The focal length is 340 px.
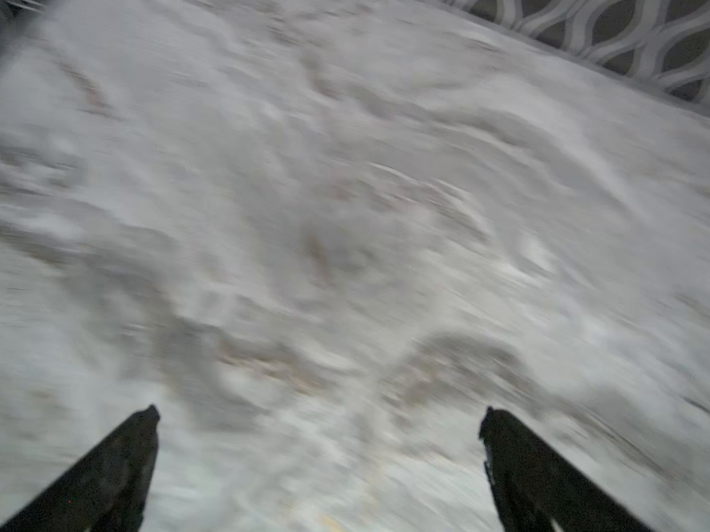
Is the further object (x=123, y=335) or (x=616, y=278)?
(x=616, y=278)

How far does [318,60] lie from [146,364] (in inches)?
10.90

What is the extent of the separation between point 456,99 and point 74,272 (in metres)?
0.344

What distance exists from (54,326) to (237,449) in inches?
5.51

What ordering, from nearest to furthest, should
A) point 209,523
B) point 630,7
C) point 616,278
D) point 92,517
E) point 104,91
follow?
point 92,517 < point 209,523 < point 104,91 < point 616,278 < point 630,7

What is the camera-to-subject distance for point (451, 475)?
23.7 centimetres

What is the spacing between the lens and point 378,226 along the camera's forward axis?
0.273 metres

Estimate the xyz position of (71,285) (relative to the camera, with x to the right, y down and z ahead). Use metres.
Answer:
(-0.192, 0.013, 0.213)

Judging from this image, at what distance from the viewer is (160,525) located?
194mm

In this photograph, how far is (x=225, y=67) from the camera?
28.4 cm

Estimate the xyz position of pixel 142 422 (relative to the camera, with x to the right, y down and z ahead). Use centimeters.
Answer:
(-5.7, 3.9, 8.8)

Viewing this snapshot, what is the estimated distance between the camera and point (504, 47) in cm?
35.9

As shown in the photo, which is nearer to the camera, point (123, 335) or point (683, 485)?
point (123, 335)

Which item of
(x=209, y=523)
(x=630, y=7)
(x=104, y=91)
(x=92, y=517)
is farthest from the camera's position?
(x=630, y=7)

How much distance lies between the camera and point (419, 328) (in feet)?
0.850

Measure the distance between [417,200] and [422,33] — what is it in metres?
0.179

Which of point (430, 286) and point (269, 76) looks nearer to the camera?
point (430, 286)

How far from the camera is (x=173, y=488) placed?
0.656 feet

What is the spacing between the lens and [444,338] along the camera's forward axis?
261 mm

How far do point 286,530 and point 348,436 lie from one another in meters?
0.060

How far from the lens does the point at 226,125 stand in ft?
0.882

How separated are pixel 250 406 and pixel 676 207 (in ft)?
1.331

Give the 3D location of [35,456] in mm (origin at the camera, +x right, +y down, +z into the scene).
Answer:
(-186, 104, 188)
